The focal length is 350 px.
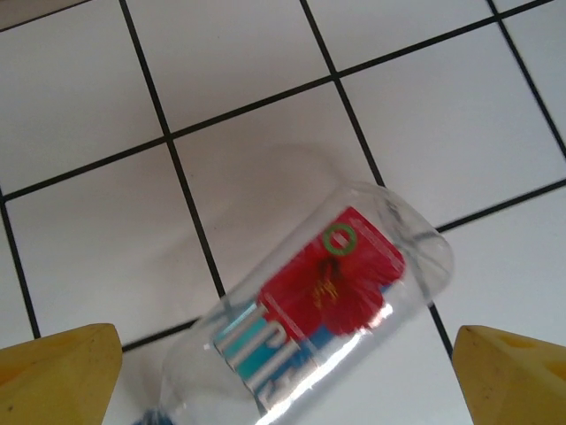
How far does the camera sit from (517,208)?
185 millimetres

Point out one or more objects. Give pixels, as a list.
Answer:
- clear bottle [327, 301]

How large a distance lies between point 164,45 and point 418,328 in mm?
210

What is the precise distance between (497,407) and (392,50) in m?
0.183

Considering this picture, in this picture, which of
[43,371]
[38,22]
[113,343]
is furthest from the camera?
[38,22]

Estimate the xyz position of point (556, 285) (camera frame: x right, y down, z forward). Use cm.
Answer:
(14.2, 3.7, 17.9)

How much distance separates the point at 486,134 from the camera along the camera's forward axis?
19.0 cm

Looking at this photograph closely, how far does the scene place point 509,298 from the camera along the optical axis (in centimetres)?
17.9

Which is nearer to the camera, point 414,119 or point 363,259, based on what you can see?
point 363,259

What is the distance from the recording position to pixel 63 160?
196mm

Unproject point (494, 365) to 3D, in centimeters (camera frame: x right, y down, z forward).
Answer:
(4.8, 3.4, 7.7)

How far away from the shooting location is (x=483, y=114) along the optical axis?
0.629 ft

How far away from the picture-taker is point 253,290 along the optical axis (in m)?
0.136

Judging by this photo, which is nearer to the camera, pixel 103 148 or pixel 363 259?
pixel 363 259

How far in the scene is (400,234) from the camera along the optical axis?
0.138 meters

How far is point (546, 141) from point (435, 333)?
12.0 cm

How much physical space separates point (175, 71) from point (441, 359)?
0.212 m

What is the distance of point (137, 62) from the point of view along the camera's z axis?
202mm
